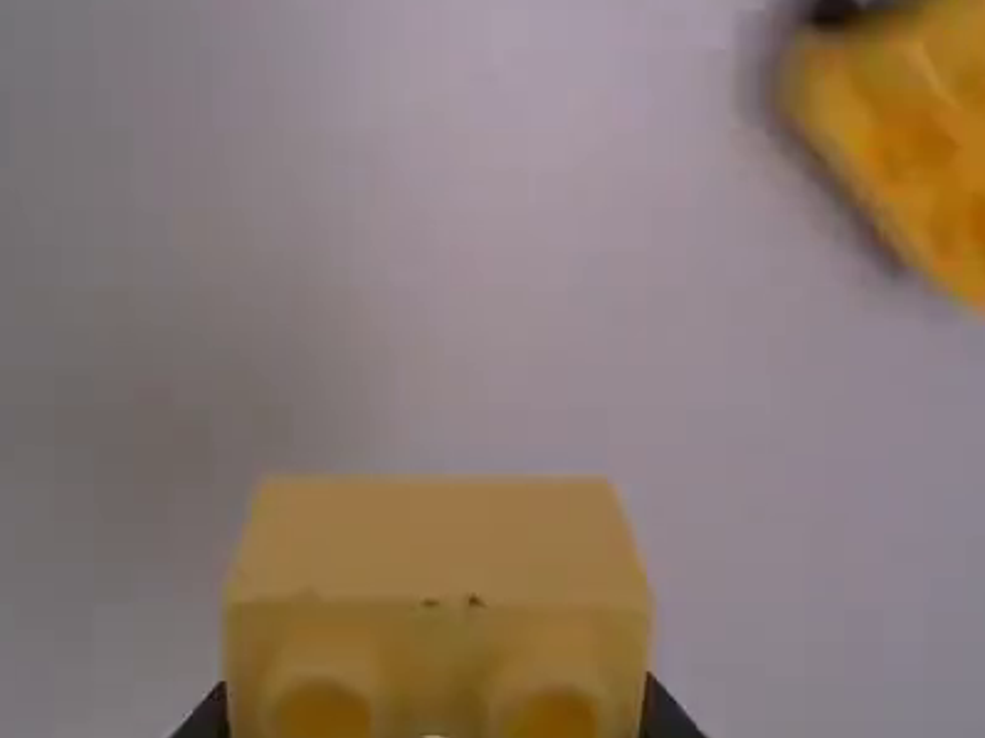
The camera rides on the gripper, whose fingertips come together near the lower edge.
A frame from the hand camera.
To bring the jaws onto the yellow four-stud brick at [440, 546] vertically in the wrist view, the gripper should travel 23 mm up.
